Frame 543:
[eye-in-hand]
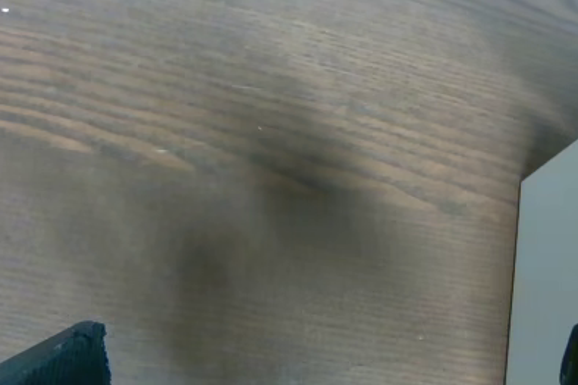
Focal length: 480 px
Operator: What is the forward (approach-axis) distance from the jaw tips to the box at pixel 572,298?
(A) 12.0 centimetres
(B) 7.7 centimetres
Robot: A
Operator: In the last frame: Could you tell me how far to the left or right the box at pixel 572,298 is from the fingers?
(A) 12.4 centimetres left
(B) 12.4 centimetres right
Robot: B
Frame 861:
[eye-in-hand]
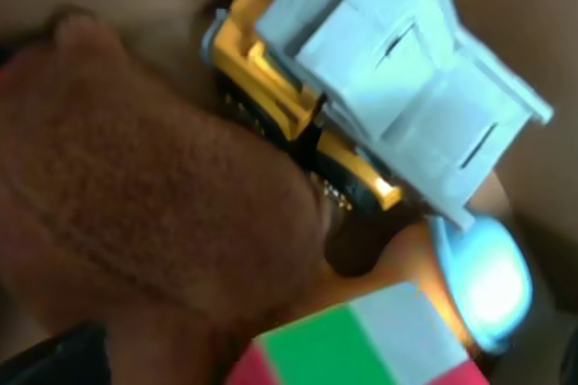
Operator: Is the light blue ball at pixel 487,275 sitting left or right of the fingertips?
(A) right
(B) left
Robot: A
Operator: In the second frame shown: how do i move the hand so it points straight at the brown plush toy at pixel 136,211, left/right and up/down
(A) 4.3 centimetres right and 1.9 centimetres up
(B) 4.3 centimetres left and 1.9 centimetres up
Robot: B
